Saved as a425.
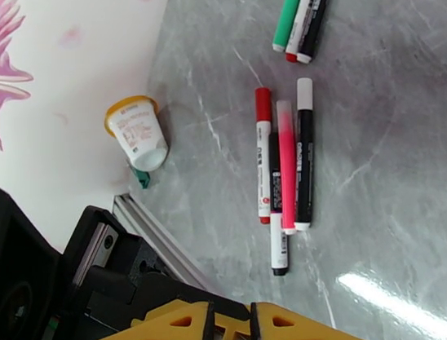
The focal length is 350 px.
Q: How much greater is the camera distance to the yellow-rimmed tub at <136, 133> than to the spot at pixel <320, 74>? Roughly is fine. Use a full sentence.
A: The depth of the yellow-rimmed tub at <136, 133> minus the depth of the spot at pixel <320, 74> comes out to 219 millimetres.
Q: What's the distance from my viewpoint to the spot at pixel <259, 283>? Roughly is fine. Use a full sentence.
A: As far as I can tell, the spot at pixel <259, 283> is 371 millimetres from the camera.
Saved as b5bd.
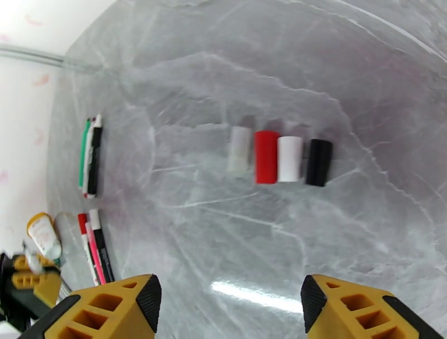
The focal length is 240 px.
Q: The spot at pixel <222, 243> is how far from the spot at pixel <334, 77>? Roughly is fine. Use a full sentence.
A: The Euclidean distance from the spot at pixel <334, 77> to the spot at pixel <222, 243> measures 165 millimetres.
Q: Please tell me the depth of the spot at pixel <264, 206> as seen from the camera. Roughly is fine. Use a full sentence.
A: From the viewpoint of this photo, the spot at pixel <264, 206> is 182 millimetres away.
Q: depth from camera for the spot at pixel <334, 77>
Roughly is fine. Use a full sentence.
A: Along the camera's viewing axis, the spot at pixel <334, 77> is 153 millimetres out.
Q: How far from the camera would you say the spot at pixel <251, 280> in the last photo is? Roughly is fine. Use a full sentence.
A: From where the picture was taken, the spot at pixel <251, 280> in the last photo is about 186 millimetres away.
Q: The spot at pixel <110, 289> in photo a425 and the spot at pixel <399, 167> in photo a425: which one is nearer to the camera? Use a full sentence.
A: Comparing the spot at pixel <110, 289> in photo a425 and the spot at pixel <399, 167> in photo a425, the smaller distance from the camera belongs to the spot at pixel <110, 289> in photo a425.
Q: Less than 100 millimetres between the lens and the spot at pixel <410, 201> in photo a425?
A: no
